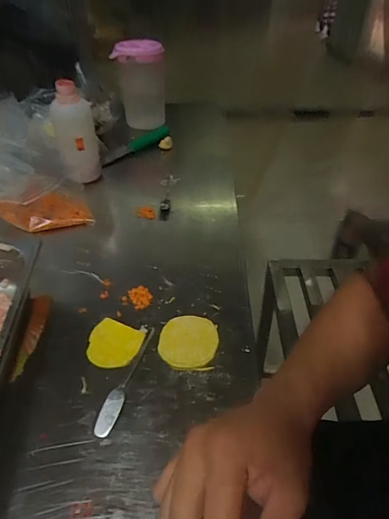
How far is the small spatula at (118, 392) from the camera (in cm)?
43.2
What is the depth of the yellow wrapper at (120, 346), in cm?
46.2
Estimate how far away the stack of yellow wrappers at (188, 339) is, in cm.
47.2
